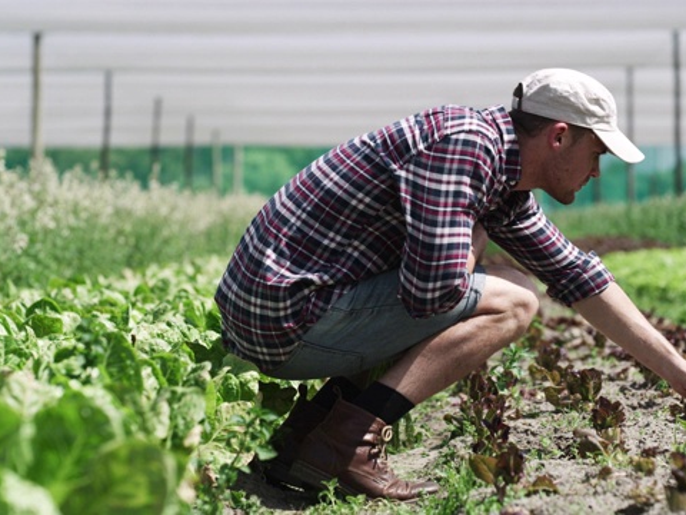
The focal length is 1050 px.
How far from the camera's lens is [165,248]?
34.7ft

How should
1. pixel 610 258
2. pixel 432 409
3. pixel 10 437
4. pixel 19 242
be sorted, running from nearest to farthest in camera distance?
1. pixel 10 437
2. pixel 432 409
3. pixel 19 242
4. pixel 610 258

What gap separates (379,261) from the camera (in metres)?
3.17

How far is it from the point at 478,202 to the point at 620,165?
36989 millimetres

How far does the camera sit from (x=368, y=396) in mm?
3113

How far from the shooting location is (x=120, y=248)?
9740mm

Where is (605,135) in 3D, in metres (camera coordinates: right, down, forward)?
(0.77, -0.36, 3.05)

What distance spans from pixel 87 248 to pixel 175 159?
1522 inches

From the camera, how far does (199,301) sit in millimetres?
4529

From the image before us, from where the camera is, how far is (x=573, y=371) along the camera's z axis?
4.16m

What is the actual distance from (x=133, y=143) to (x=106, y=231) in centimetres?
2384

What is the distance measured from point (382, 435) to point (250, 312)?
0.54m

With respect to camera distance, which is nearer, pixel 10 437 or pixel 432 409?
pixel 10 437

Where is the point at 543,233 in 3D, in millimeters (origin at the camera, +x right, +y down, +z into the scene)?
(647, -76, 3357)

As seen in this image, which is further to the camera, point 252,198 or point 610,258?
point 252,198

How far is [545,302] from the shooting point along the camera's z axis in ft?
29.7

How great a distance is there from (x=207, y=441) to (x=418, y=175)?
0.95 meters

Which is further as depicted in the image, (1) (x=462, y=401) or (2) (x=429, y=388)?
(1) (x=462, y=401)

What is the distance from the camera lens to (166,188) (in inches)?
523

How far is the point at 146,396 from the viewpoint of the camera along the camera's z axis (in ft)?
8.73

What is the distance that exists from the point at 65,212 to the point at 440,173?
21.3 ft

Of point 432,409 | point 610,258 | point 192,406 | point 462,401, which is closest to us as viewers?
point 192,406

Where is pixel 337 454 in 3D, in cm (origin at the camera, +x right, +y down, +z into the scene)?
(-1, 58, 309)
